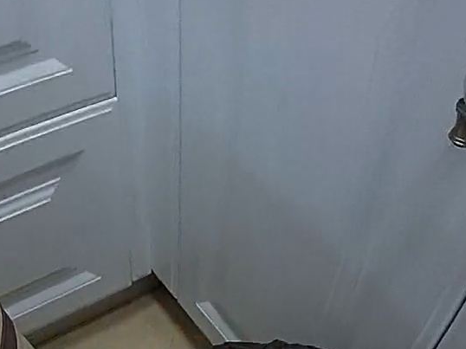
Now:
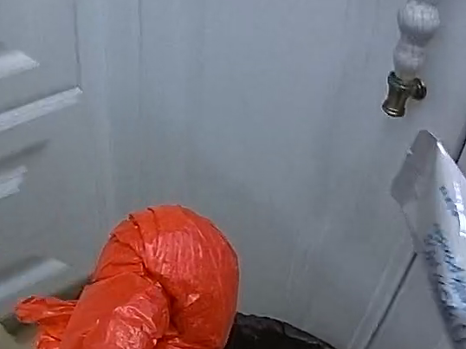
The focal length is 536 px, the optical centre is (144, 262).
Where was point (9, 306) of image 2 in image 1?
[37, 320]
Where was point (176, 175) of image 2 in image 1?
[215, 190]
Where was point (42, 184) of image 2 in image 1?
[74, 195]
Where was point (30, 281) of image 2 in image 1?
[60, 294]
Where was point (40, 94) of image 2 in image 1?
[73, 103]
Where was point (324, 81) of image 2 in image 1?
[381, 102]
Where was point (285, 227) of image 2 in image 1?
[332, 251]
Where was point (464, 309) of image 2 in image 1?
moved
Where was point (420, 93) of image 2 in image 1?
out of view
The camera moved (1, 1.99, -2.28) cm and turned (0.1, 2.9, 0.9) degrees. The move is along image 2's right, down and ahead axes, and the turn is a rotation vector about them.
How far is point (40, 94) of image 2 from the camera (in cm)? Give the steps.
In image 1: (73, 103)
Lens distortion: too large to triangulate
Depth by eye ≈ 55.8 cm
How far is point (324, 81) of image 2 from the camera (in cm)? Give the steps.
In image 1: (381, 102)
Lens distortion: too large to triangulate
Depth by eye ≈ 33.3 cm
